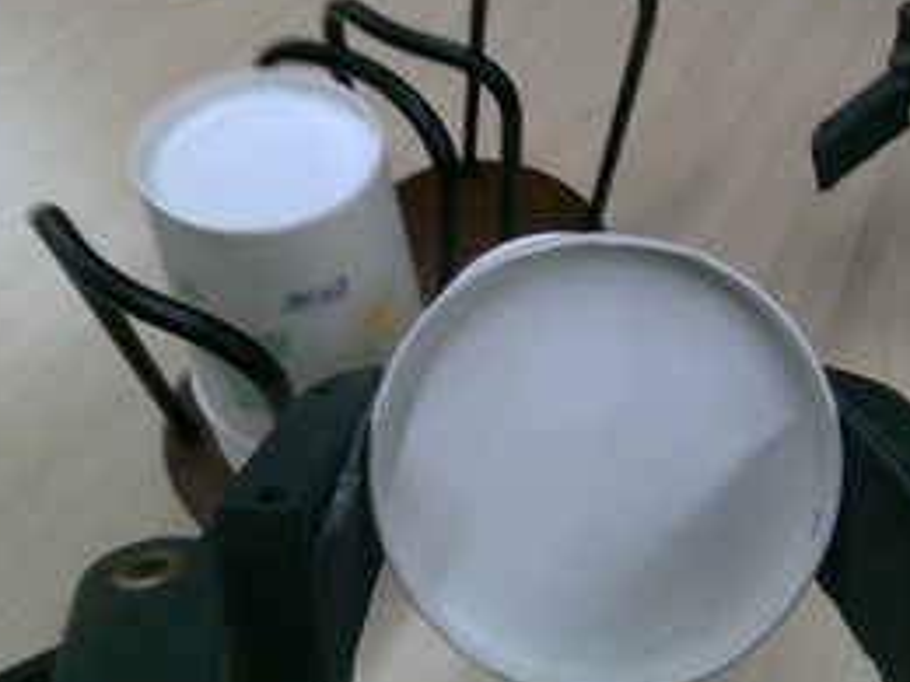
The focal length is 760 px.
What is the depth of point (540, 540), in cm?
8.6
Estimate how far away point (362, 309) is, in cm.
18.2
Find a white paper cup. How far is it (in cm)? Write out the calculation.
Pixel: (607, 449)
Edges: (372, 466), (838, 466)
Size in the image = 838 − 372 = 466 px
Actual size ≈ 5.1 cm
Depth = focal length × actual size ÷ size in the image = 760 × 5.1 ÷ 466 = 8.3 cm
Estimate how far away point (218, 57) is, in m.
0.396
